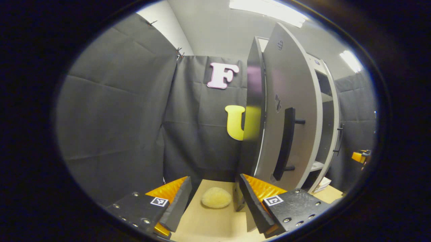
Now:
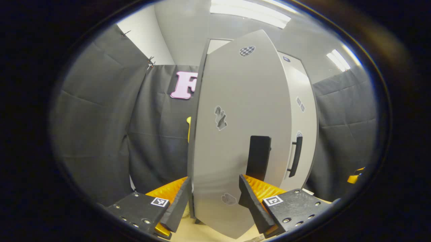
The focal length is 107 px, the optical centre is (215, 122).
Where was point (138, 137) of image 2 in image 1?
[175, 127]
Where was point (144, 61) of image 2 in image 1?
[174, 51]
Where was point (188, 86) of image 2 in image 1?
[224, 77]
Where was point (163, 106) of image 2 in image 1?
[200, 94]
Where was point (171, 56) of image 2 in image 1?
[192, 49]
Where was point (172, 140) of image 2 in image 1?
[212, 129]
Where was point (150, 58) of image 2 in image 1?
[178, 49]
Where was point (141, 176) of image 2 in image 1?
[175, 168]
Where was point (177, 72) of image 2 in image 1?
[211, 63]
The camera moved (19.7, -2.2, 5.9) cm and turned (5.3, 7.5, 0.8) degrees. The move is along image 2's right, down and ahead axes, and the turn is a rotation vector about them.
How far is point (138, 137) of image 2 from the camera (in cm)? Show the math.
Match in image 1: (175, 127)
Lens distortion: too large to triangulate
Estimated depth ≈ 70.3 cm
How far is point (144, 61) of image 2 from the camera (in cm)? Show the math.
Match in image 1: (174, 51)
Lens distortion: too large to triangulate
Estimated depth ≈ 77.9 cm
